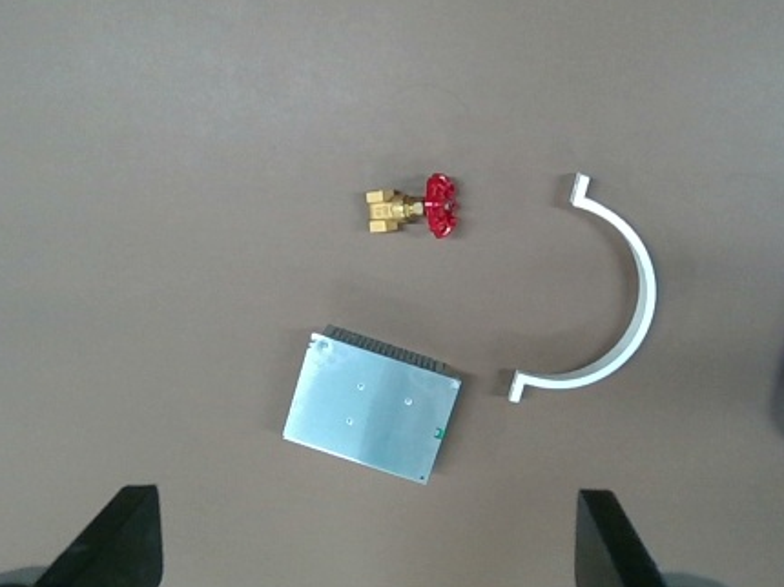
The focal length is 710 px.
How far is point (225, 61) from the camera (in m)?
0.59
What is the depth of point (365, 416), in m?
0.59
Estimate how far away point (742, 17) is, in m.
0.56
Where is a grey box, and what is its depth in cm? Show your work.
Location: (372, 400)
Edge pixels: (299, 379), (446, 428)
Apparent size = √((446 − 299)² + (428 − 379)²) = 155 px
Real size ≈ 13.0 cm
Distance from the camera = focal length × real size / apparent size = 710 × 13.0 / 155 = 59.5 cm
